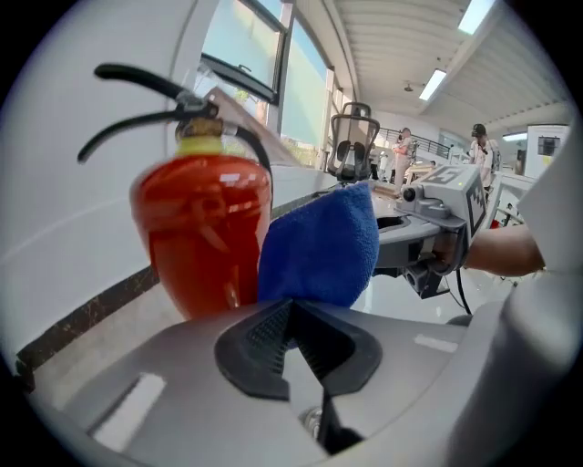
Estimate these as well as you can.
Find the distance between the cloth seen at [321, 245] and the camera. In mm, please. Tell me briefly.
About 101 mm from the camera.
From this vantage point, how far off is point [340, 286]? In mm, please. Tell me briefly.
Roughly 98 mm from the viewpoint.
Depth estimate for point [301, 148], please. In mm, please. Tell me briefly.
The camera is 1841 mm from point [301, 148].
Is point [325, 243] farther from the camera than point [279, 121], or is it the other way around? Tell me briefly.
It's point [279, 121].
Let me know the depth of point [313, 310]. In mm, please. Tell me briefly.
Point [313, 310] sits about 82 mm away.
